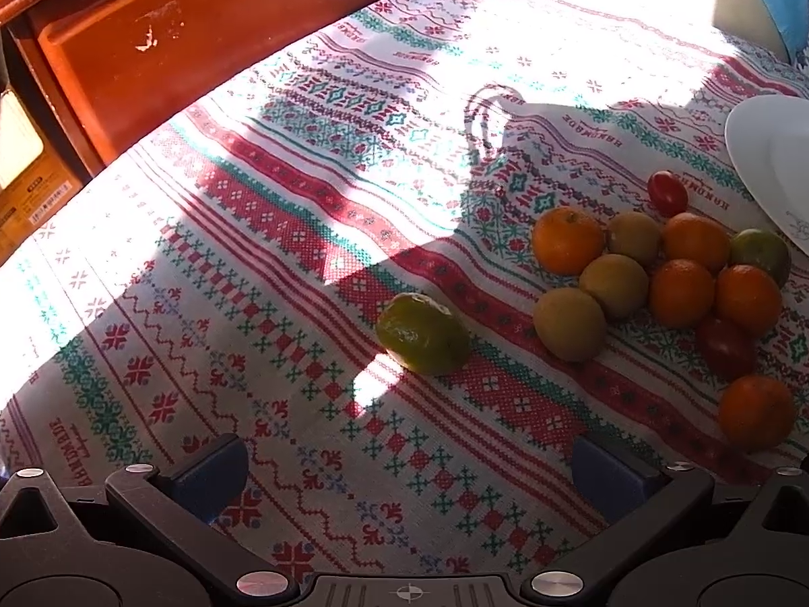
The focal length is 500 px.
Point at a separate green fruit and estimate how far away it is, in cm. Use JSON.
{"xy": [419, 332], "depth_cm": 17.9}
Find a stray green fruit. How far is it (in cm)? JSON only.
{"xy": [756, 247], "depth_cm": 18.4}
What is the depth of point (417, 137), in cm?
27.3
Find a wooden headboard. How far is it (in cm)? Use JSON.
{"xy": [146, 7], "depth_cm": 24.3}
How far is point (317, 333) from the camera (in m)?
0.20
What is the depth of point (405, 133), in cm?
27.3
